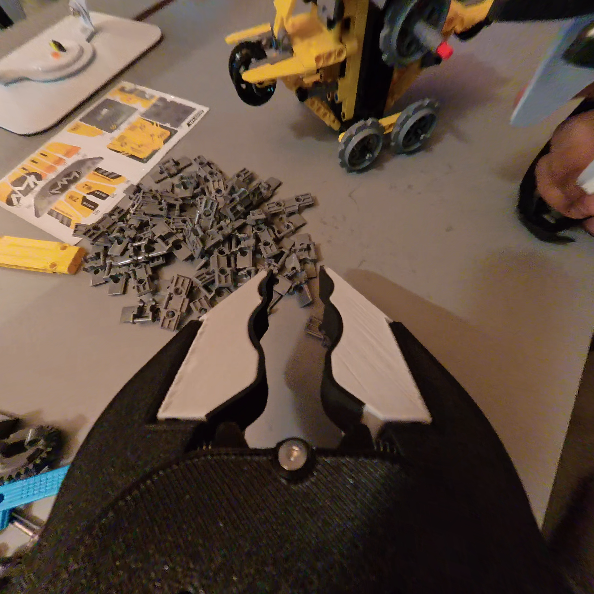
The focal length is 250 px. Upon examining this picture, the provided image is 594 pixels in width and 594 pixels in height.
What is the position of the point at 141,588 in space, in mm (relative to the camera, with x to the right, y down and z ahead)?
(-23, 43, 37)

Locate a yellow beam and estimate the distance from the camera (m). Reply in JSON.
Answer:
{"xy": [35, 254], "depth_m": 0.194}

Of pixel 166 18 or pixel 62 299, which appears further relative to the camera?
pixel 166 18

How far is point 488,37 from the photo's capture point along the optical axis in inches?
11.02

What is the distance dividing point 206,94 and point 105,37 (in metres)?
0.197

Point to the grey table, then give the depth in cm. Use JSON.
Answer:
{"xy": [418, 257], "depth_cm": 18.2}

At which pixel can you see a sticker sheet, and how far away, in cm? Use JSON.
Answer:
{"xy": [96, 151], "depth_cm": 24.7}

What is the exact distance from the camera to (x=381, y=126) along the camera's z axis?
18.8 centimetres

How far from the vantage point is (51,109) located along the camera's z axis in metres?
0.272

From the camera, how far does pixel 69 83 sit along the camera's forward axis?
0.952 feet

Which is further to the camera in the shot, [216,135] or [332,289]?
[216,135]

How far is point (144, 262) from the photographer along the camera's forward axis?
18.5 centimetres

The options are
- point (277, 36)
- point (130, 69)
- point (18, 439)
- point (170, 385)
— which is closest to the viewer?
point (170, 385)

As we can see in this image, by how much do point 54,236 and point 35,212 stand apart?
39mm

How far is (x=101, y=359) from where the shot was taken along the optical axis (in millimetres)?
167

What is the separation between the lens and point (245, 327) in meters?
0.091

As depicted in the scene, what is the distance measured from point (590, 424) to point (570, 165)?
14.5 centimetres

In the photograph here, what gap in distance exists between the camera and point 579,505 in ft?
0.416

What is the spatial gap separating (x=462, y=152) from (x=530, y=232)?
0.294 feet

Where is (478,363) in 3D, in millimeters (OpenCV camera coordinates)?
(110, 40, 152)
